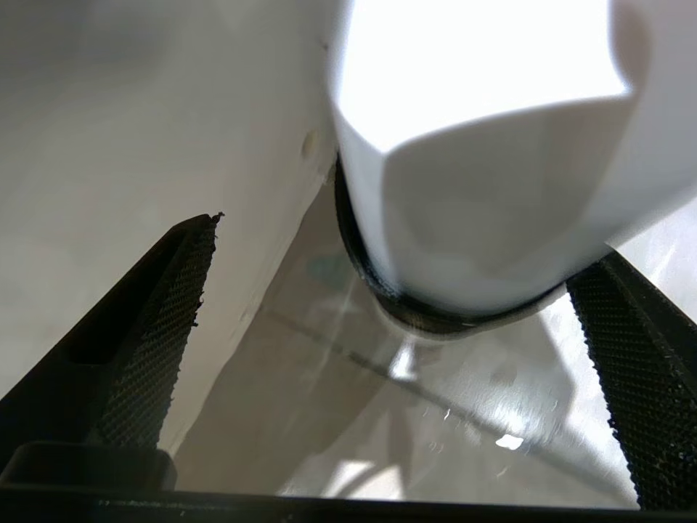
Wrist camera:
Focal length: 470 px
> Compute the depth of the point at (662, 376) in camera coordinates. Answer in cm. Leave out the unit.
8.0
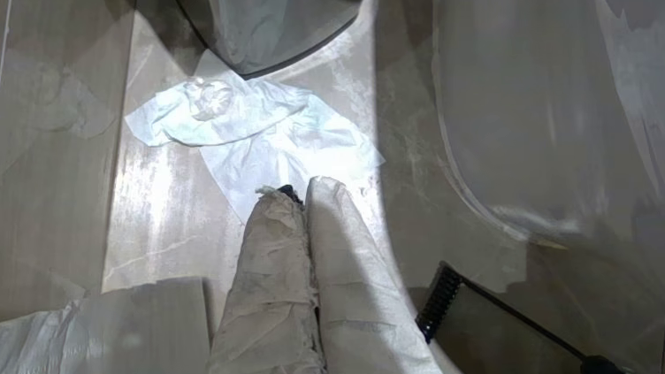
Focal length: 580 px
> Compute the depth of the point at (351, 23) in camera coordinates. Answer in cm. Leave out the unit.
67.0
